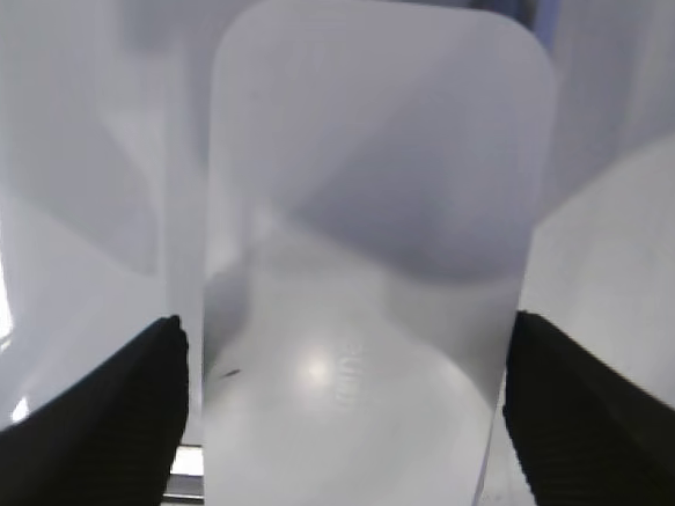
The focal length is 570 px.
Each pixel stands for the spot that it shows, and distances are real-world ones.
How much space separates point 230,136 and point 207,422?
6.3 centimetres

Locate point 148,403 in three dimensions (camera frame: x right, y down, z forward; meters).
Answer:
(-0.032, 0.026, 0.100)

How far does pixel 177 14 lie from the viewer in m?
0.127

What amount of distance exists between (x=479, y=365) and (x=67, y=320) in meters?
0.111

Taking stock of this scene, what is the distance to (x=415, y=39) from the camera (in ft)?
0.327

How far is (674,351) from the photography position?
0.535 ft

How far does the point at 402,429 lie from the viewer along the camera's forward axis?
4.82 inches

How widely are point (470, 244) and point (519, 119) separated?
24 mm

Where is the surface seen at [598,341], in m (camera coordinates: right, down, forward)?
(0.074, 0.025, 0.163)

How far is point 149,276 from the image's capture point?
0.153 m

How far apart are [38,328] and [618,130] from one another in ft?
0.528

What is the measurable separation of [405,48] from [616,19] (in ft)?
0.202

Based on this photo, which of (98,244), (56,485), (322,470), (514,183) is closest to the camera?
(56,485)

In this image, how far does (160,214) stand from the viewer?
14.6cm

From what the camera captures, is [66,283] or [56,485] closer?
[56,485]

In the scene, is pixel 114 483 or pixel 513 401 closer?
pixel 114 483

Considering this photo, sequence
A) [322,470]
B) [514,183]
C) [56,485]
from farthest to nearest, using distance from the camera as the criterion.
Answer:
[322,470], [514,183], [56,485]

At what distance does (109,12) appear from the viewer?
0.418 feet

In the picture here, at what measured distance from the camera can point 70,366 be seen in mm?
164

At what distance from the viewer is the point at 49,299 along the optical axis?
0.513ft

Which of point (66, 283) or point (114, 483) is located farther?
point (66, 283)

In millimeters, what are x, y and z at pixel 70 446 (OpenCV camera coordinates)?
(-34, 25, 75)

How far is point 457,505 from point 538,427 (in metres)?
0.040
